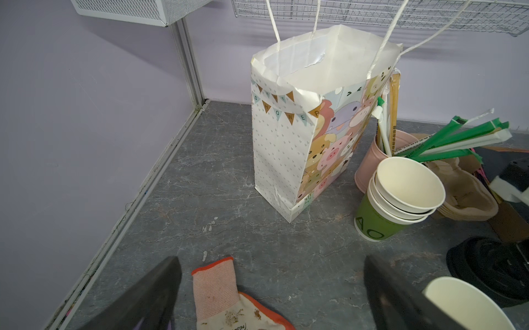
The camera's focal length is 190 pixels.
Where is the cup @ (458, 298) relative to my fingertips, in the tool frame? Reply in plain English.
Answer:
The hand-frame displacement from the fingertips to the cup @ (458, 298) is 23.6 cm right, 15.6 cm down and 7.0 cm forward.
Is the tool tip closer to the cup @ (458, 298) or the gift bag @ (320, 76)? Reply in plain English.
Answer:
In the comparison of the cup @ (458, 298) and the gift bag @ (320, 76), the gripper's nearest is the cup.
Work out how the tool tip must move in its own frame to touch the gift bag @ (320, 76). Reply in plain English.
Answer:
The hand-frame displacement from the fingertips to the gift bag @ (320, 76) is 10.8 cm right, 6.5 cm up and 34.5 cm forward.
